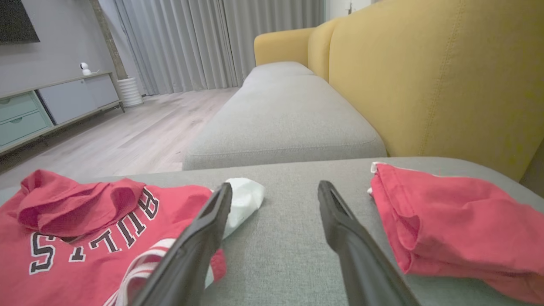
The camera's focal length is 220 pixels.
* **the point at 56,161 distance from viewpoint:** 1.53 metres.
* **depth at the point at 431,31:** 0.43 metres.
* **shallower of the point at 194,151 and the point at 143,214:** The point at 143,214.
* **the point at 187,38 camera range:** 3.36 metres.
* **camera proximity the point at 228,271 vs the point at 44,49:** The point at 228,271.
